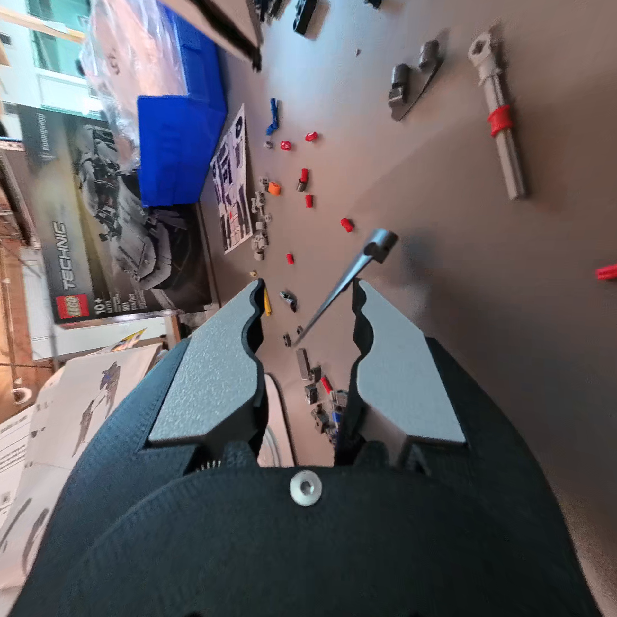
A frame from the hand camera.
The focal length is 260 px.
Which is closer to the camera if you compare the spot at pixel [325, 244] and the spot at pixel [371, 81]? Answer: The spot at pixel [371, 81]
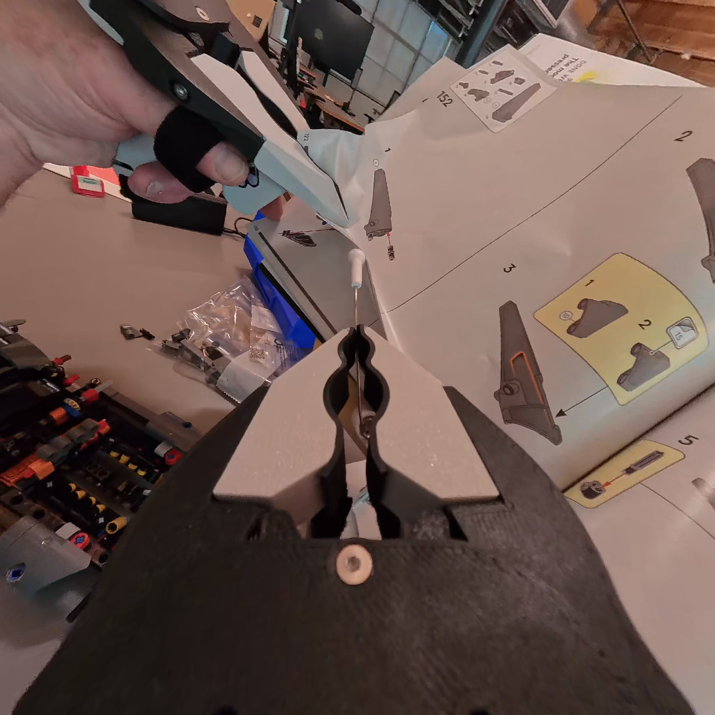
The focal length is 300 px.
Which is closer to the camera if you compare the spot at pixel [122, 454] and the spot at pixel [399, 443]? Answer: The spot at pixel [399, 443]
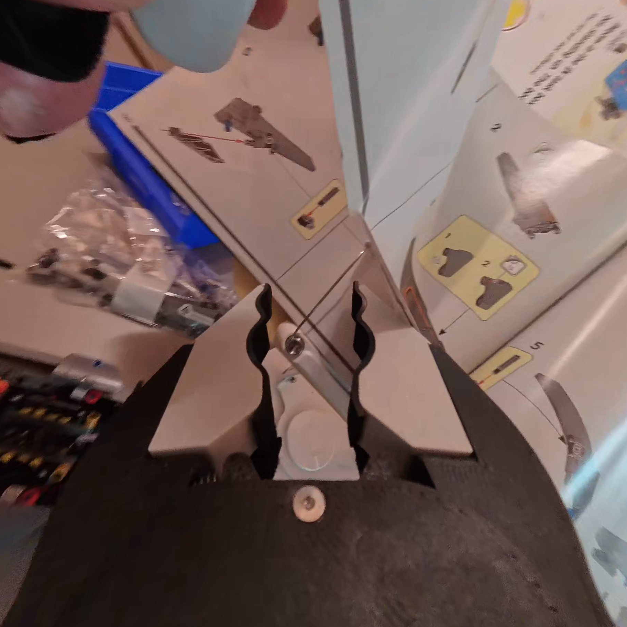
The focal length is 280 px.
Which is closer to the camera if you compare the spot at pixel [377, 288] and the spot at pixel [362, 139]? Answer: The spot at pixel [362, 139]
